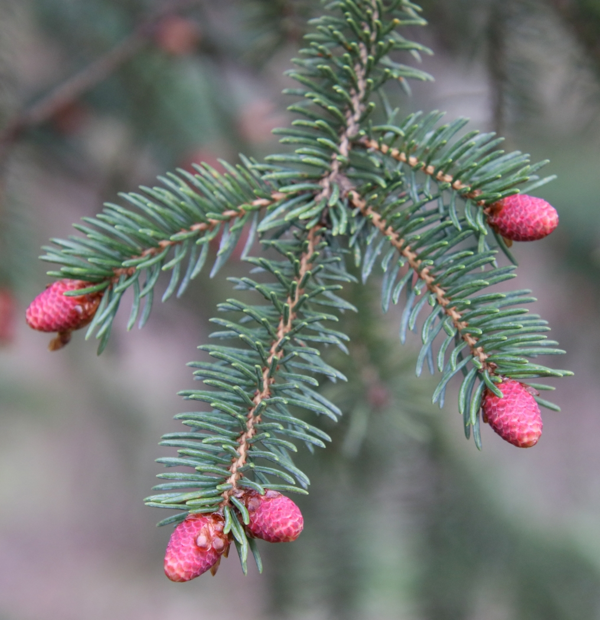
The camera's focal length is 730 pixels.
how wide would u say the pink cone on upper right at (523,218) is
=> 11 mm
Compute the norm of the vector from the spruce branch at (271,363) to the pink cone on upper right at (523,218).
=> 71 mm
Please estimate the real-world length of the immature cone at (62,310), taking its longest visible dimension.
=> 20 mm
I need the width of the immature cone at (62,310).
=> 13 mm
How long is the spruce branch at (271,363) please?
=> 73 mm
